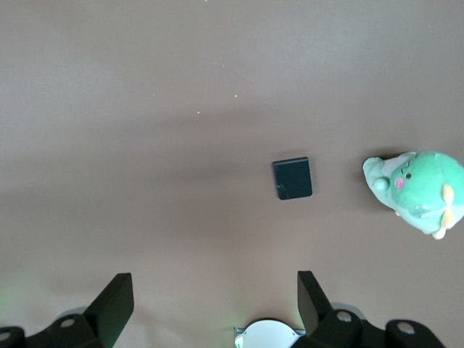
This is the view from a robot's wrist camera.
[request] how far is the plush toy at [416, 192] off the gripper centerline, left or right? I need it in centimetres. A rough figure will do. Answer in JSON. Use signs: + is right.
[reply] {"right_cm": 28}
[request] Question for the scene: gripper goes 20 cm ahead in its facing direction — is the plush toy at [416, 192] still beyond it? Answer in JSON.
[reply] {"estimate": true}
